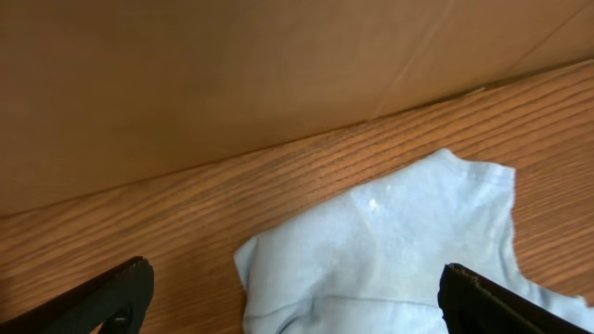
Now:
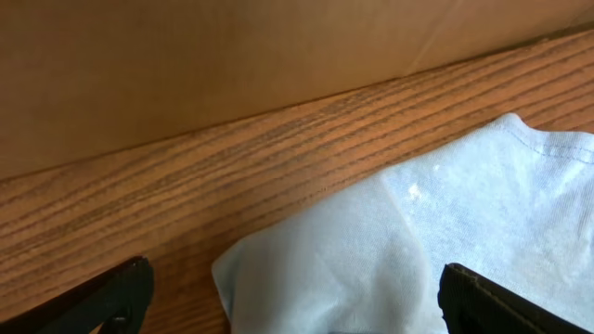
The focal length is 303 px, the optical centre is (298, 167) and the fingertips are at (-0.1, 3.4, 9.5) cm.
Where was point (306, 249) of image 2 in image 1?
[297, 243]
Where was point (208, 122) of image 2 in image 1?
[228, 154]
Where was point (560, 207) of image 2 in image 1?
[475, 215]
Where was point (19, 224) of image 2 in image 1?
[101, 226]
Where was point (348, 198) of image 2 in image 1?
[326, 208]
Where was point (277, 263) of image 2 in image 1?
[277, 252]
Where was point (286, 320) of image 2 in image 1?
[282, 291]
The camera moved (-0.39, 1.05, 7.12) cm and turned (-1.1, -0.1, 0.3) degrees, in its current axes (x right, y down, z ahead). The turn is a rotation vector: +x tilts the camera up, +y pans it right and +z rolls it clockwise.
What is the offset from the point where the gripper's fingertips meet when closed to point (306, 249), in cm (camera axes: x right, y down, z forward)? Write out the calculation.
Same point in image 1: (297, 243)
Lens distortion: small
With the camera's turn undone = (297, 243) rotated by (1.1, 0.1, -0.3) degrees = (298, 237)
Shift in y = 237 − 249 = -12 px
Pixels from centre = 237 − 167 = 70 px
Depth = (focal length × move down − pixels from centre × move ahead) ÷ shift = (303 × 1.05 − 70 × 7.12) ÷ (-12) = (318.15 − 498.4) ÷ (-12) = -180.25 ÷ (-12) = 15.0 cm
Right of the camera = (x − centre x) × depth ÷ focal length = (306 − 298) × 15.0 ÷ 303 = 0.4 cm
Down from the camera = (y − centre y) × depth ÷ focal length = (249 − 167) × 15.0 ÷ 303 = 4.1 cm
From the fingertips = (right, down, depth) − fingertips = (0.4, 4.1, 15.0) − (-0.1, 3.4, 9.5) = (0.5, 0.7, 5.5) cm
Is that point where the fingertips would close? no
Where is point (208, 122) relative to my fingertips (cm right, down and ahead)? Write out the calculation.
Same point in image 1: (228, 154)
Lens distortion: small
With the camera's turn undone = (228, 154) rotated by (1.1, 0.1, -0.3) degrees = (228, 149)
Shift in y = 149 − 122 = 27 px
Pixels from centre = 149 − 167 = -18 px
Depth = (focal length × move down − pixels from centre × move ahead) ÷ shift = (303 × 1.05 − (-18) × 7.12) ÷ 27 = (318.15 − (-128.16)) ÷ 27 = 446.31 ÷ 27 = 16.5 cm
Right of the camera = (x − centre x) × depth ÷ focal length = (208 − 298) × 16.5 ÷ 303 = -4.9 cm
Down from the camera = (y − centre y) × depth ÷ focal length = (122 − 167) × 16.5 ÷ 303 = -2.5 cm
From the fingertips = (right, down, depth) − fingertips = (-4.9, -2.5, 16.5) − (-0.1, 3.4, 9.5) = (-4.8, -5.9, 7.0) cm
Is that point where the fingertips would close? no
